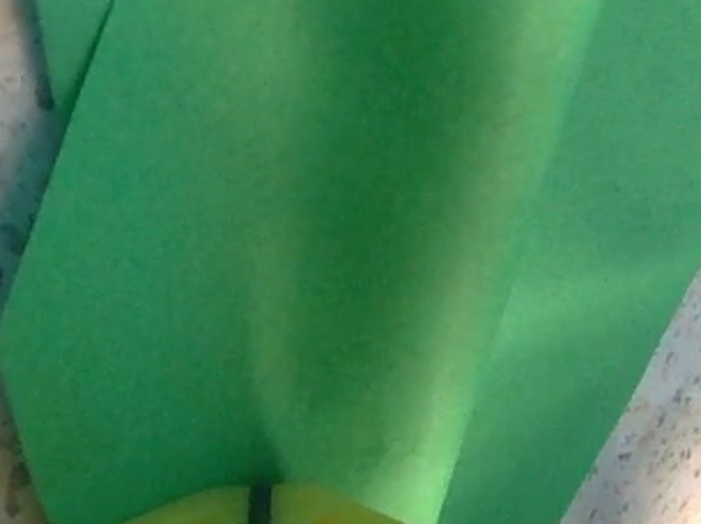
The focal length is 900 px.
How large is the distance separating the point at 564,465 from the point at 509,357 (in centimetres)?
2.9

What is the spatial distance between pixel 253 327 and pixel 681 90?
71 mm

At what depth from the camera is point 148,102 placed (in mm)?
68

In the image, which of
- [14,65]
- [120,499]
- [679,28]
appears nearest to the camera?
[14,65]

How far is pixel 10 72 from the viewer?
0.060m

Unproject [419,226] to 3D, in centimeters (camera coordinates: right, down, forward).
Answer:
(0.7, -0.4, 9.2)

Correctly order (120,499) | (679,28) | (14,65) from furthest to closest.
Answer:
1. (679,28)
2. (120,499)
3. (14,65)

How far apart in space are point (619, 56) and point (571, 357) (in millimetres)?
42

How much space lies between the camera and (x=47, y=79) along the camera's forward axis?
62 millimetres

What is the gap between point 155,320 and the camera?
0.250 feet

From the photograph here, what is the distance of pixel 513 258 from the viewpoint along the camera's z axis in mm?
107

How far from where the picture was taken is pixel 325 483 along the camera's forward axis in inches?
3.83

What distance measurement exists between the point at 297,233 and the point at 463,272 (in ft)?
0.074

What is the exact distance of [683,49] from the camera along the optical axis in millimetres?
119

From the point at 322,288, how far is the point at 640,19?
2.18 inches

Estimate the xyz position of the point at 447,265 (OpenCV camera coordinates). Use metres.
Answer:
(0.010, 0.000, 0.097)

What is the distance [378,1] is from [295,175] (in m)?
0.017

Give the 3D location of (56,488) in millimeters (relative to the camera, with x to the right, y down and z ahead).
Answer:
(-25, 19, 75)

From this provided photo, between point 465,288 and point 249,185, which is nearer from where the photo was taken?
point 249,185

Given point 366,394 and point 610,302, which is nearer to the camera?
point 366,394

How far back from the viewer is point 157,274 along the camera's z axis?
0.245 feet

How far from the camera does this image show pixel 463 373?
105 millimetres

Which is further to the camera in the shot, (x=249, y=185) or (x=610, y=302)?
(x=610, y=302)
